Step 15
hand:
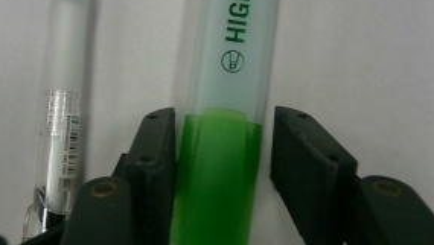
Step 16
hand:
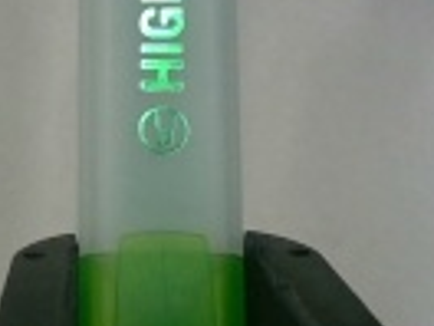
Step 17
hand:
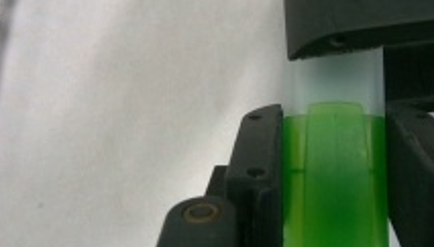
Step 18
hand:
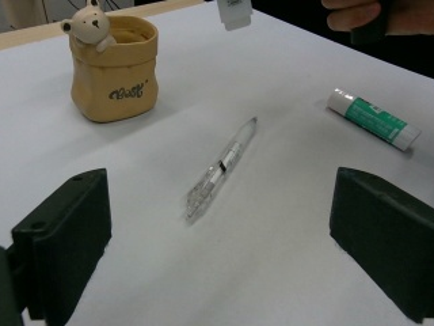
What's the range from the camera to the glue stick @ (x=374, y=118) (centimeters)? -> Around 32.3 cm.
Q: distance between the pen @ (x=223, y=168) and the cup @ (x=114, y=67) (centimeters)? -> Around 12.6 cm.
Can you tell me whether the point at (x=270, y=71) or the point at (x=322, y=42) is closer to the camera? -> The point at (x=270, y=71).
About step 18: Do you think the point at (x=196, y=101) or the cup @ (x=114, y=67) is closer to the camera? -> The cup @ (x=114, y=67).
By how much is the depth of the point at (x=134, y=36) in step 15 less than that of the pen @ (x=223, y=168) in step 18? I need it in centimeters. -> 13.6 cm.
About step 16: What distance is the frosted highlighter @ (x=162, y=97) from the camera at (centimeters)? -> Around 8.8 cm.
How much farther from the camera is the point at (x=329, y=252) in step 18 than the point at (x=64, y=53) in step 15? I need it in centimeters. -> 11.5 cm.
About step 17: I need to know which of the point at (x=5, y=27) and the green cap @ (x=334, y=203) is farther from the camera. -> The point at (x=5, y=27).
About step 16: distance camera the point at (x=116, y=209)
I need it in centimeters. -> Around 8.4 cm.
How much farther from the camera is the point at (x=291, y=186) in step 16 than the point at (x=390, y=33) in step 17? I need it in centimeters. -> 10.1 cm.
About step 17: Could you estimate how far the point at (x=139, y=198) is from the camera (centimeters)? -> Around 16.5 cm.
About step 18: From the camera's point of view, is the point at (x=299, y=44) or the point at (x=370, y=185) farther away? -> The point at (x=299, y=44).
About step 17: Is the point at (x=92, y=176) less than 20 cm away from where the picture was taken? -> Yes.
